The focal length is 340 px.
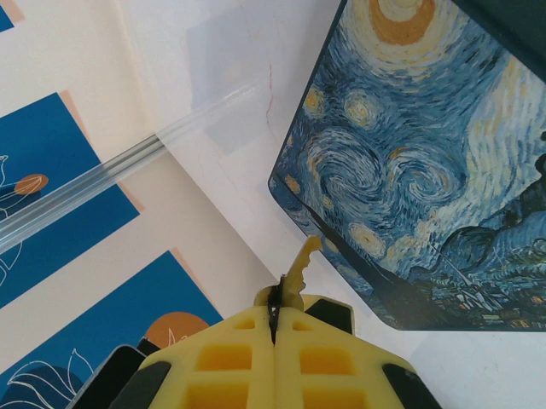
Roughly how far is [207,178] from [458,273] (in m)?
0.544

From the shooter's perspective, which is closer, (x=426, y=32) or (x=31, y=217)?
(x=426, y=32)

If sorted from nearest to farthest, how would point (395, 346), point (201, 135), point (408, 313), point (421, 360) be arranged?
point (408, 313) < point (421, 360) < point (395, 346) < point (201, 135)

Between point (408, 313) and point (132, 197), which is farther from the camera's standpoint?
point (132, 197)

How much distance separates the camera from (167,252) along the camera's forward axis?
0.748 meters

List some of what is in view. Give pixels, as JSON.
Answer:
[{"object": "key", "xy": [300, 260]}]

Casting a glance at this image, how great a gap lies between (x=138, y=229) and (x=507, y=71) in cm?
76.9

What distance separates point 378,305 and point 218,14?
0.268 m

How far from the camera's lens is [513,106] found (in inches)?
3.25

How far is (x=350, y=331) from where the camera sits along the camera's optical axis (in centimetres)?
13.5

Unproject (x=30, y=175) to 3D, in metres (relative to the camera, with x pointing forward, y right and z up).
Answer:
(0.637, -0.462, 0.054)

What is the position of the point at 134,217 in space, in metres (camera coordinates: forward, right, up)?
(0.763, -0.311, -0.033)

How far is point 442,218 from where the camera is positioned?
0.124 metres

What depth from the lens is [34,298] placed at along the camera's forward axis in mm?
674

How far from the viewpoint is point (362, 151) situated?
5.35 inches

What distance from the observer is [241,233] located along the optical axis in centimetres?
69.3

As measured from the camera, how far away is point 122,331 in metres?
0.681

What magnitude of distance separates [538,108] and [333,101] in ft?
0.221
